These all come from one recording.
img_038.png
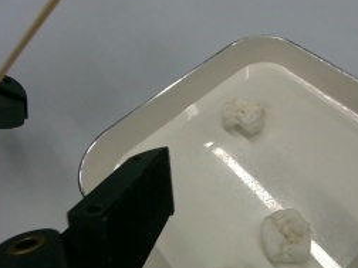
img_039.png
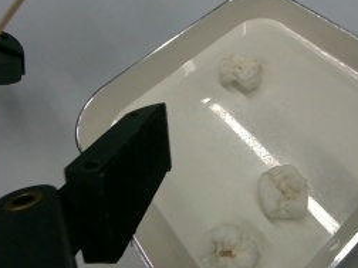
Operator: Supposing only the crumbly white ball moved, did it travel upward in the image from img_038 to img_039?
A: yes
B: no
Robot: A
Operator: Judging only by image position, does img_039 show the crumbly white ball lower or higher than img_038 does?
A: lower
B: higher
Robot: B
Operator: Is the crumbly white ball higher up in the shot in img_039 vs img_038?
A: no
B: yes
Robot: B
